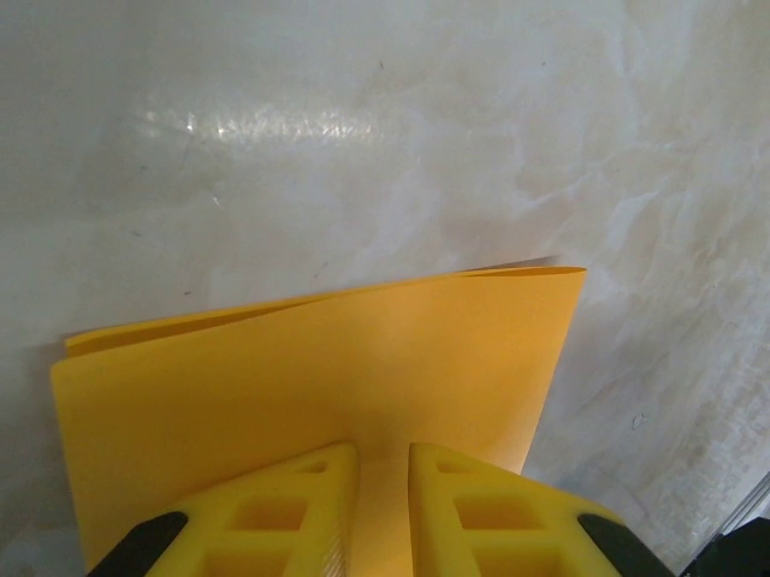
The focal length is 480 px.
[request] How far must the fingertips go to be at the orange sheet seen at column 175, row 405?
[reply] 45 mm.
